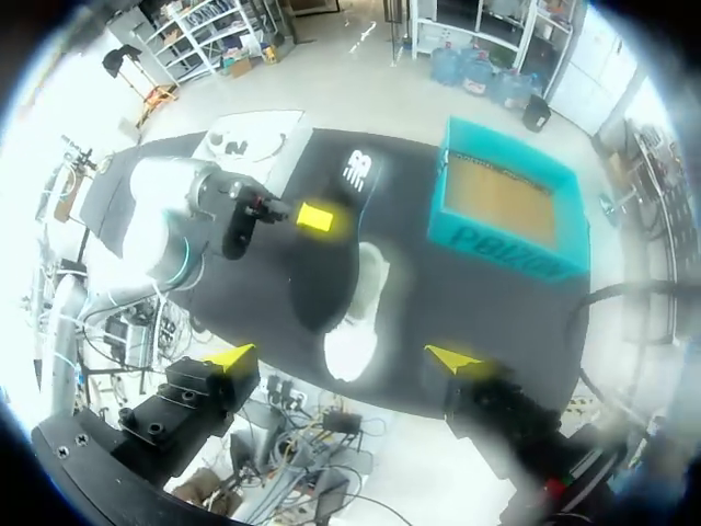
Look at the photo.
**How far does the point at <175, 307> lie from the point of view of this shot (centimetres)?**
148 cm

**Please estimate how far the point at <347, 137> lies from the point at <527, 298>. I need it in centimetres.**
68 cm

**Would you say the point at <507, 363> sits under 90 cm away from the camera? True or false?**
True

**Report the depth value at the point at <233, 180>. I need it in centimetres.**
26 cm

